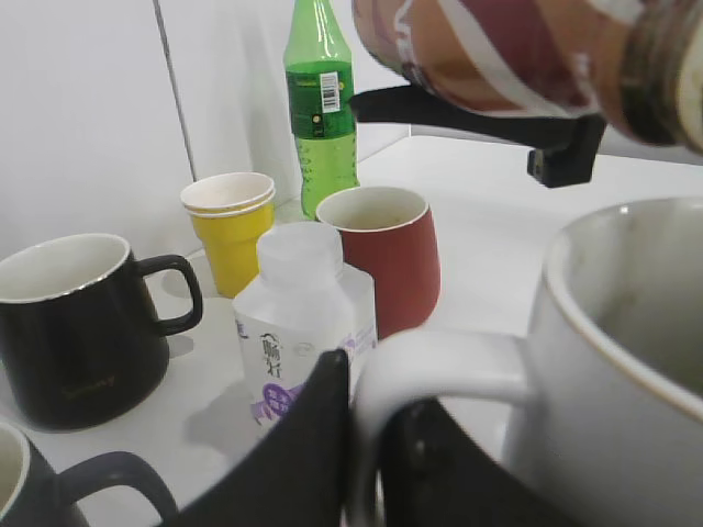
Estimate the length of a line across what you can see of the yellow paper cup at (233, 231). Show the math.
True size ≈ 6.0 cm
Edge pixels: (202, 244), (274, 215)
Apparent size = sqrt((274 - 202)^2 + (244 - 215)^2) = 78 px
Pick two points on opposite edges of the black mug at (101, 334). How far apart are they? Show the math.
True size ≈ 11.6 cm
Edge pixels: (101, 234), (101, 423)
Apparent size = 423 - 234 = 189 px
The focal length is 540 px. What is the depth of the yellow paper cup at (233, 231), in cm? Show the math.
Distance = focal length * true size / apparent size = 540 * 6.0 / 78 = 41.5 cm
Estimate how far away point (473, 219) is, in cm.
52.4
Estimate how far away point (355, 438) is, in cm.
9.0
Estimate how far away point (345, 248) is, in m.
0.338
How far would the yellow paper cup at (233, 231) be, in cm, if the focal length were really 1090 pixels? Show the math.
Distance = focal length * true size / apparent size = 1090 * 6.0 / 78 = 83.8 cm
